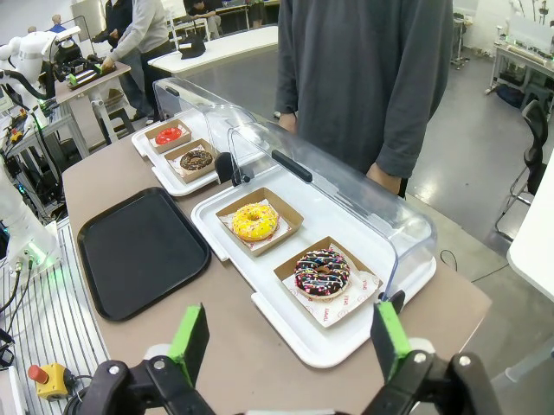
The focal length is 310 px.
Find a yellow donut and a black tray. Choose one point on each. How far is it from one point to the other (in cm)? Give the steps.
Yellow donut: at (254, 220), depth: about 62.4 cm
Black tray: at (143, 250), depth: about 63.7 cm
Difference across the image: about 25.7 cm
Depth difference = 63.7 - 62.4 = 1.3 cm
Straight-line distance = sqrt(difference across the image^2 + depth difference^2) = sqrt(25.7^2 + 1.3^2) = 25.7 cm
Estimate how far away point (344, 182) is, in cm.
44.7
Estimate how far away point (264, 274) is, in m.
0.556
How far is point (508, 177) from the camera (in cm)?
191.4
